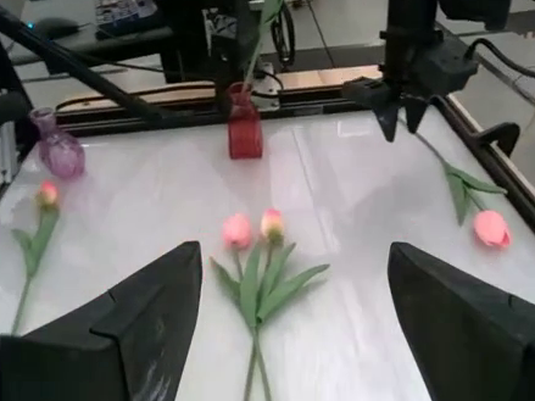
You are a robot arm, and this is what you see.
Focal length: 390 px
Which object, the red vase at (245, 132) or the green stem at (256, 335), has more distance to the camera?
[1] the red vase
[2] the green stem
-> [1]
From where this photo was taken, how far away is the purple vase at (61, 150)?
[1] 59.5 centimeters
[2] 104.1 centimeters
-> [1]
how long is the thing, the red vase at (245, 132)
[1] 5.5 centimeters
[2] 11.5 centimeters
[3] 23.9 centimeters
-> [2]
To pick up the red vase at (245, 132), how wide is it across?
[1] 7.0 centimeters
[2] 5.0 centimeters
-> [2]
